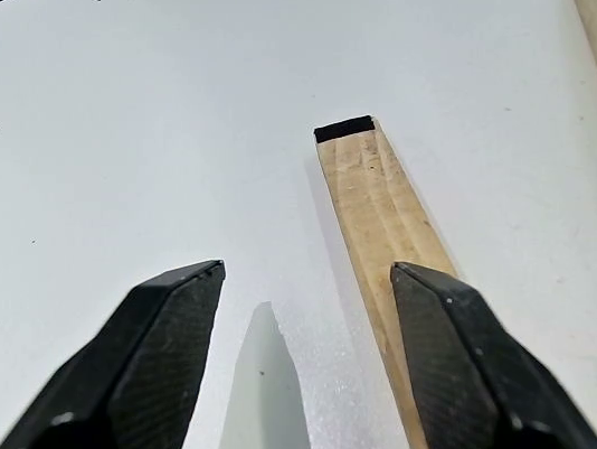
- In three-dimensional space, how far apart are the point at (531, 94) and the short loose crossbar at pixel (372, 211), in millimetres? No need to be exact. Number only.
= 88
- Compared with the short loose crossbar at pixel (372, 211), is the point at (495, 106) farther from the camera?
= Yep
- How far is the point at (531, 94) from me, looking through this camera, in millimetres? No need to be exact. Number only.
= 140
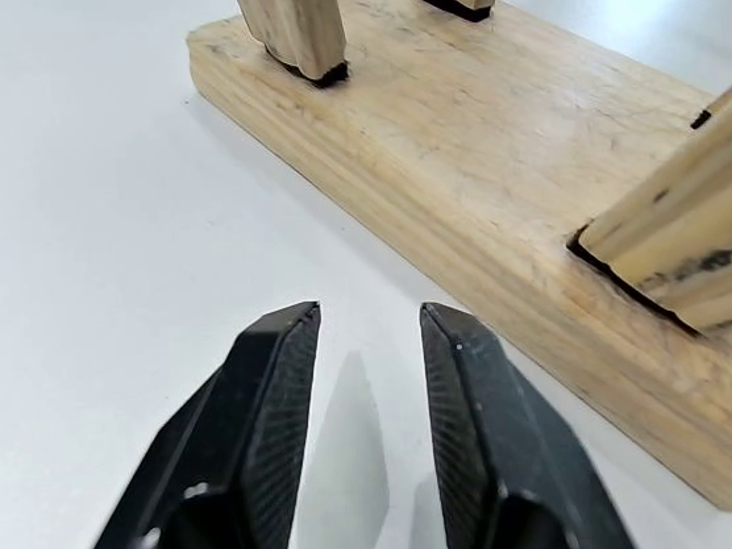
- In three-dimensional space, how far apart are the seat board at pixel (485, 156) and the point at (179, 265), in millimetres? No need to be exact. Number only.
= 112
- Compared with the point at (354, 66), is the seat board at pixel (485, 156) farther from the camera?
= Nope
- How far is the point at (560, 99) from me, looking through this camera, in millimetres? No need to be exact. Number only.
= 160
